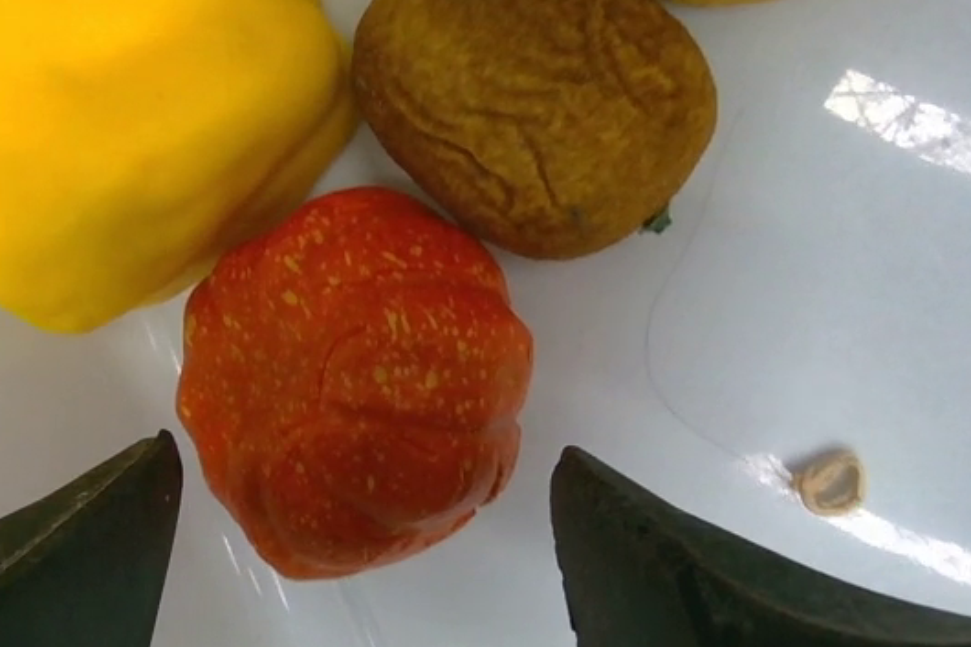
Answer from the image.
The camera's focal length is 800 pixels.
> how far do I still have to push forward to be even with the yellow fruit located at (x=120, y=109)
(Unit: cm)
~4.6 cm
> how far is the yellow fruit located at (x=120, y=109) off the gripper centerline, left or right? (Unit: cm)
4.4 cm left
